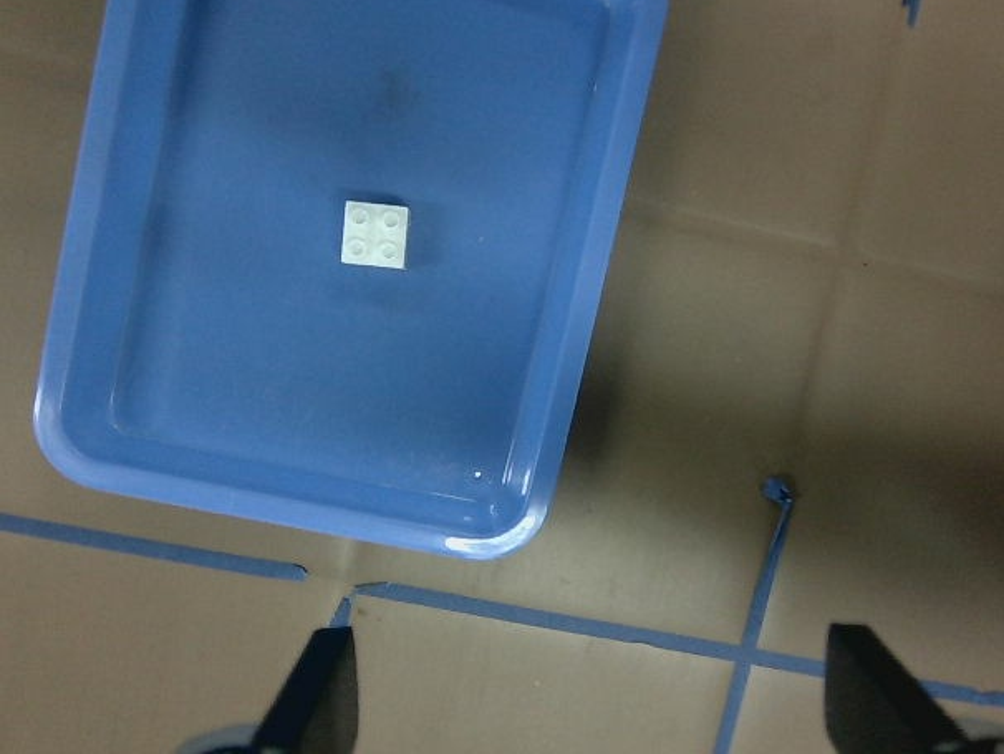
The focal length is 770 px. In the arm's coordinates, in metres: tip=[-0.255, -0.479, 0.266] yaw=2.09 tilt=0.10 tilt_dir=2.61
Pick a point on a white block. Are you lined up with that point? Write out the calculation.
White block: at (376, 227)
Where the gripper would land: (519, 432)
Offset right in the image ≈ -0.073 m
Offset up in the image ≈ 0.112 m
Image right, in the arm's axes = (cos(yaw), sin(yaw)) = (cos(2.09), sin(2.09)) = (-0.496, 0.868)
Image up, in the arm's axes = (-sin(yaw), cos(yaw)) = (-0.868, -0.496)
Move = offset right × image right + offset up × image up = -0.073 × (-0.496, 0.868) + 0.112 × (-0.868, -0.496) = (-0.061, -0.119) m
Target = tip + move = (-0.255, -0.479) + (-0.061, -0.119) = (-0.316, -0.598) m
Distance to move = √((-0.061)² + (-0.119)²) = 0.134 m
Lined up (within 0.02 m)? 0.134 ≥ 0.02, so no
